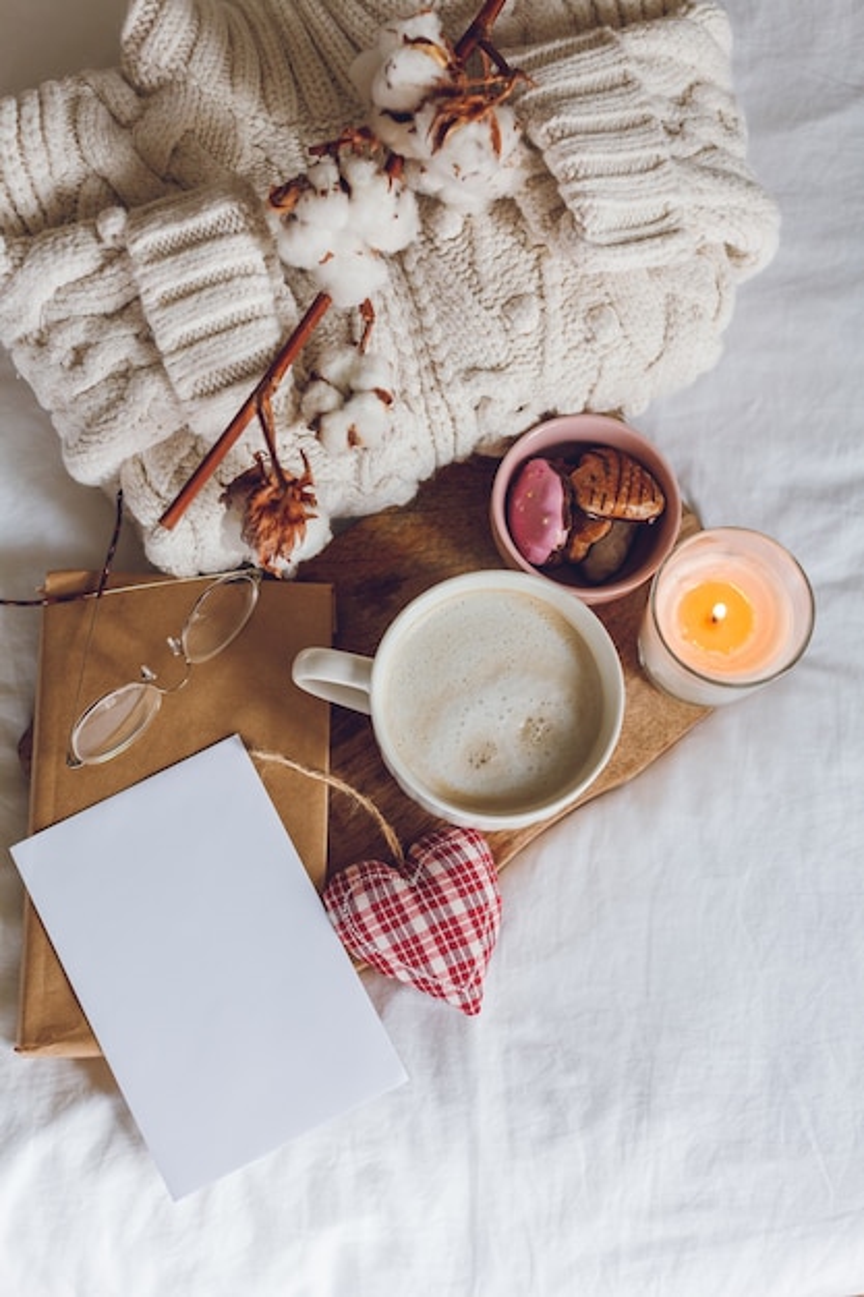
(1) How long is the white card near (208, 964), measured along its longest visible side?
[A] 17.1 cm
[B] 5.7 cm
[C] 9.9 cm
Solution: A
(2) What would a ruler say the vintage book near (170, 738) is, lengthwise?
[A] 3.1 cm
[B] 6.1 cm
[C] 12.1 cm
[D] 24.0 cm
Solution: D
(3) Give me the width of the white mug near (483, 699), please.
[A] 14.3 cm
[B] 26.4 cm
Solution: A
(4) Width of the vintage book near (170, 738) greater than 8 cm?
[A] No
[B] Yes
Solution: B
(5) Determine the physical width of the white card near (208, 964).
[A] 11.6 cm
[B] 4.5 cm
[C] 7.2 cm
Solution: A
